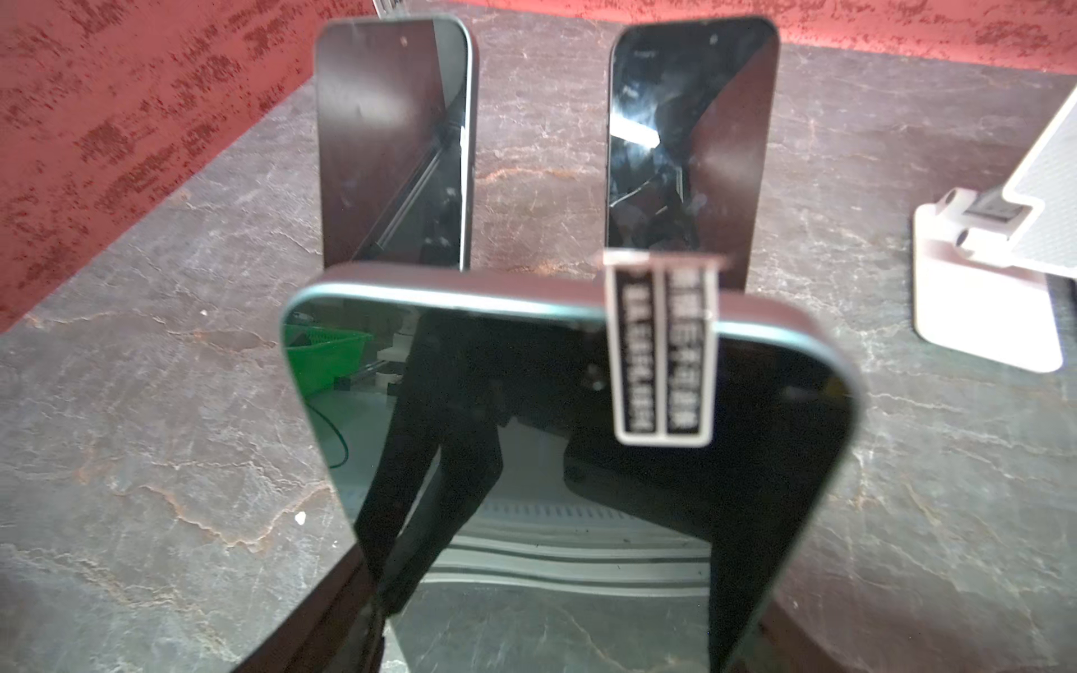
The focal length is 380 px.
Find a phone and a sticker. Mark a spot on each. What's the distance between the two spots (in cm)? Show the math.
Phone: at (394, 68), depth ≈ 14.5 cm
Sticker: at (671, 316), depth ≈ 3.7 cm
Difference in the image plane ≈ 11.2 cm
Depth difference = 14.5 − 3.7 = 10.8 cm
Distance = √(difference in the image plane² + depth difference²) = √(11.2² + 10.8²) = 15.6 cm
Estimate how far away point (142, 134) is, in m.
0.399
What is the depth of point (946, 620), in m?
0.167
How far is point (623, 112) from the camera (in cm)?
17.1
